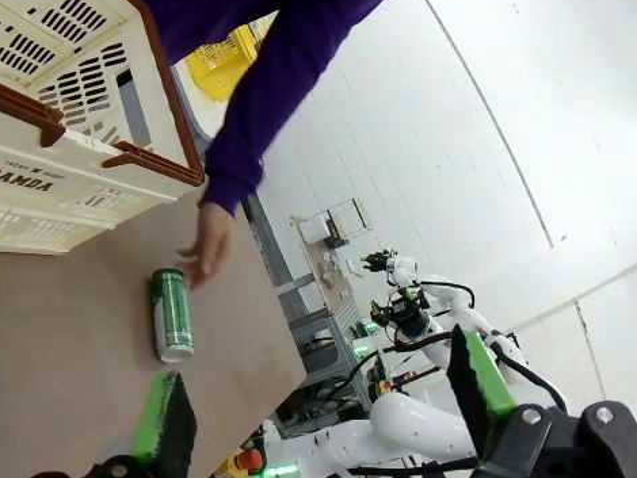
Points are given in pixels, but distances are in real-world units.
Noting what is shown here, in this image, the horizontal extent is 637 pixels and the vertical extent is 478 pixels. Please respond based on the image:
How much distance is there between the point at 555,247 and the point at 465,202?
943 mm

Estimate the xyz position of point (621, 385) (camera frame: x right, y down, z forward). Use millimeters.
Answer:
(2948, 1420, 4003)

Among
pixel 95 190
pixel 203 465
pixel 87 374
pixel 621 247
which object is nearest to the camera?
pixel 95 190

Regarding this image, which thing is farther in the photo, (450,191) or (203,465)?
(450,191)

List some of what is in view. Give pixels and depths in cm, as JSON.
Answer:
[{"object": "green can", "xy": [171, 316], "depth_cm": 64.5}]

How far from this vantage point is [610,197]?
13.245ft

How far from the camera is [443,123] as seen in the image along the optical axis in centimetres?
438.1

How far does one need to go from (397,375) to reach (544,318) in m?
1.72

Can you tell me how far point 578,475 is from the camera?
9.7 cm

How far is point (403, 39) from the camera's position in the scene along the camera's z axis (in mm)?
4431

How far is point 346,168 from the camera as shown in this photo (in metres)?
4.60

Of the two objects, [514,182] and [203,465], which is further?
[514,182]

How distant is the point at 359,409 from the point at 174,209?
2.24m

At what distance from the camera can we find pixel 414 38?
4.41 meters

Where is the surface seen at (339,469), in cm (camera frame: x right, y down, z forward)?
(5.3, 53.0, 105.0)

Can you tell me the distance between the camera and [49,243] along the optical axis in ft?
1.54

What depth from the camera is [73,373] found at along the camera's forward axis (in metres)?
0.47

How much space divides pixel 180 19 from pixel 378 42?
408.2 cm
